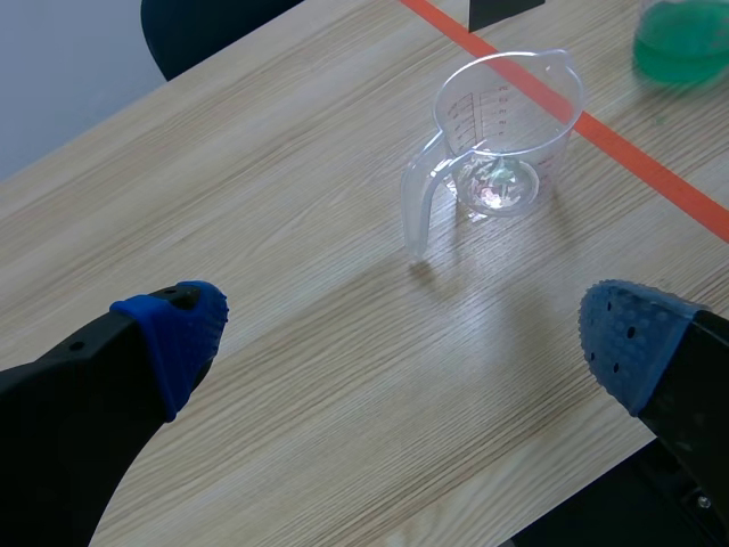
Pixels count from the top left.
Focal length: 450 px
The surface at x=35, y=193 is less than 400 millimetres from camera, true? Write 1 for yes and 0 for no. 0
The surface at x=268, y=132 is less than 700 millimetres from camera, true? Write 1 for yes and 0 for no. 1
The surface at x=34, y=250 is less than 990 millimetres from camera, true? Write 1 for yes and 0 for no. 1
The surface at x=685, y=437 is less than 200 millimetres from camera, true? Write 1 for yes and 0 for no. 1
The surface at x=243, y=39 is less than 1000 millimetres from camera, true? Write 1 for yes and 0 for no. 1
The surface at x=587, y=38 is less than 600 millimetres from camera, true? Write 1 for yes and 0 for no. 1
